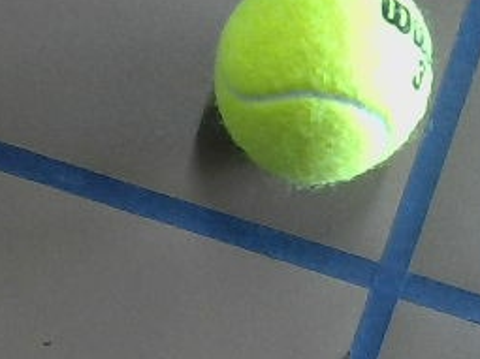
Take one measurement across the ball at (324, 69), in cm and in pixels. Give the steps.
Actual size ~ 6.6 cm
Edge pixels: (222, 120), (423, 20)
Size in pixels = sqrt((423 - 222)**2 + (120 - 20)**2) = 225 px
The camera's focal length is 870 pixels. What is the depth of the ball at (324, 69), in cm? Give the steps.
Distance = focal length * actual size / size in pixels = 870 * 6.6 / 225 = 25.5 cm
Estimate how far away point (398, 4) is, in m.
0.256
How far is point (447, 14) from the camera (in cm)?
31.0
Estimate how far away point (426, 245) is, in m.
0.311
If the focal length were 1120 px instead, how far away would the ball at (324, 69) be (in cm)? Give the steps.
Distance = focal length * actual size / size in pixels = 1120 * 6.6 / 225 = 32.9 cm
